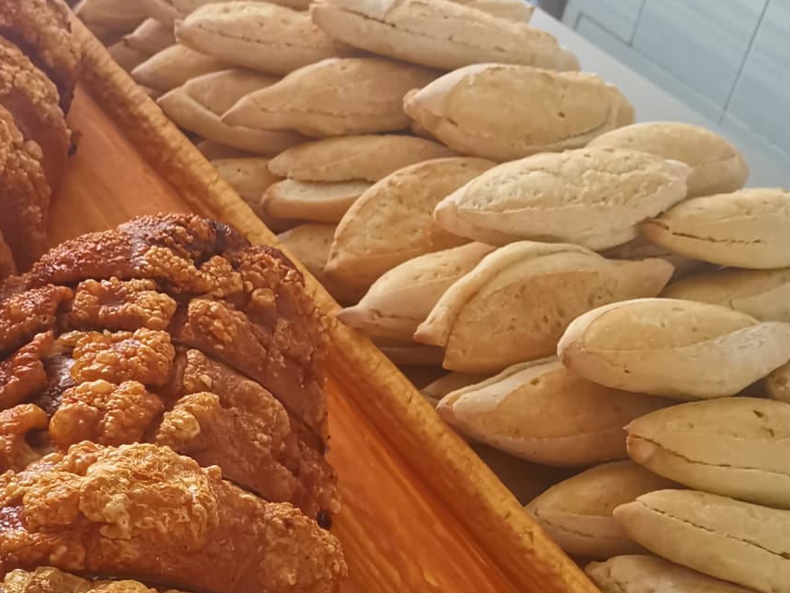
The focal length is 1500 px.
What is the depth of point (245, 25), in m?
1.07
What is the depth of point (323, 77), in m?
1.03
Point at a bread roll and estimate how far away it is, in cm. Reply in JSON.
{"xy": [433, 31], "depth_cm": 101.9}
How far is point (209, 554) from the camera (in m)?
0.74
